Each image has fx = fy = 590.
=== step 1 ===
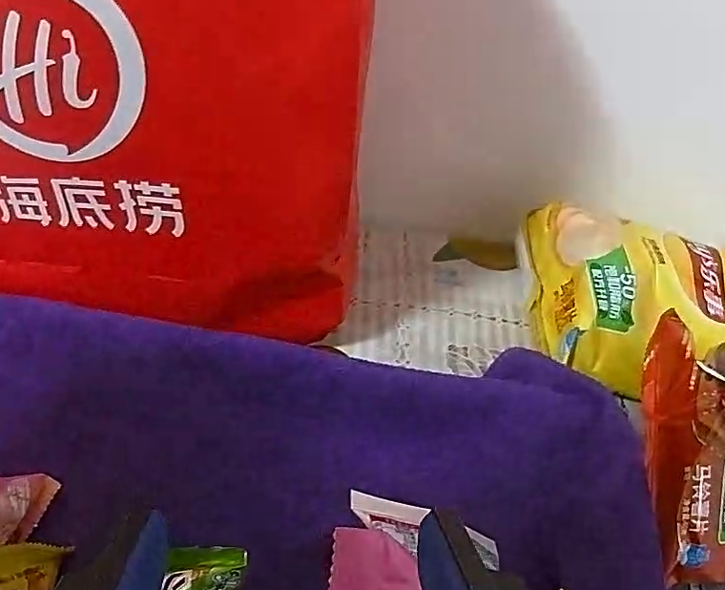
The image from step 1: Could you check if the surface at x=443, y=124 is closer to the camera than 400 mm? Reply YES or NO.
YES

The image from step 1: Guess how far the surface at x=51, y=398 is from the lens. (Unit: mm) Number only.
239

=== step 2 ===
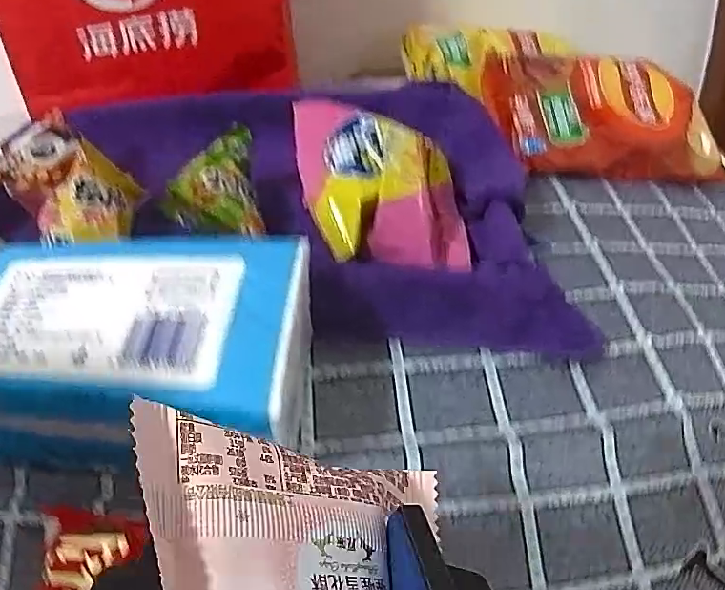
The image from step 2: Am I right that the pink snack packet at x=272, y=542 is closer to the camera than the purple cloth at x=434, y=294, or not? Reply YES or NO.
YES

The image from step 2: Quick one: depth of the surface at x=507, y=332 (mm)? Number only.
266

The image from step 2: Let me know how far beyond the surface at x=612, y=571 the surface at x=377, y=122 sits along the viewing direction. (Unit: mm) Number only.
101

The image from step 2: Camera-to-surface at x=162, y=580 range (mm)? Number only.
76

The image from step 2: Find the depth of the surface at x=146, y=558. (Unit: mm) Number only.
83

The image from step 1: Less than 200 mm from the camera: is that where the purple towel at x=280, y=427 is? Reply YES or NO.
NO

